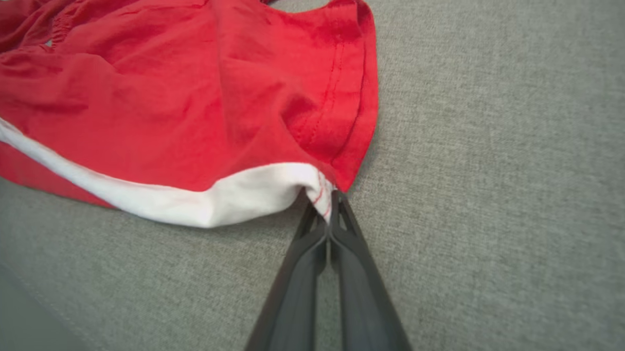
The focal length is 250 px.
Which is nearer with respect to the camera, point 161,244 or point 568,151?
point 568,151

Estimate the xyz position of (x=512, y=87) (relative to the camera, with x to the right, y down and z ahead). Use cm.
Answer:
(8.9, -4.0, 10.9)

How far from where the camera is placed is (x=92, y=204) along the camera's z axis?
141 millimetres

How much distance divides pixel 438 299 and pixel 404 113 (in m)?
0.077

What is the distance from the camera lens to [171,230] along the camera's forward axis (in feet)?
0.394

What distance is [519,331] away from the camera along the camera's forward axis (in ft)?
0.238

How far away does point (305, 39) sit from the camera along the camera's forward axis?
5.88 inches

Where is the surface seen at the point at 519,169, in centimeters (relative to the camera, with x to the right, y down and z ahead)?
(7.8, -0.2, 9.2)

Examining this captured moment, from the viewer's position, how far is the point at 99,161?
149 millimetres

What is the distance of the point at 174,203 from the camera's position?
12.2cm

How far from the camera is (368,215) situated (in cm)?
9.8

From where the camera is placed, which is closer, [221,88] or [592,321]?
[592,321]

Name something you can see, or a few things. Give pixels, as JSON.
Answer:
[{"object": "leg hem", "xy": [321, 191]}]

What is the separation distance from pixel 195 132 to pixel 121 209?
0.184 ft

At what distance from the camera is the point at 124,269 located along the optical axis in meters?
0.119

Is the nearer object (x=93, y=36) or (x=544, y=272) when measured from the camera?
(x=544, y=272)

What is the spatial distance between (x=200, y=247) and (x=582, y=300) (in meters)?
0.138
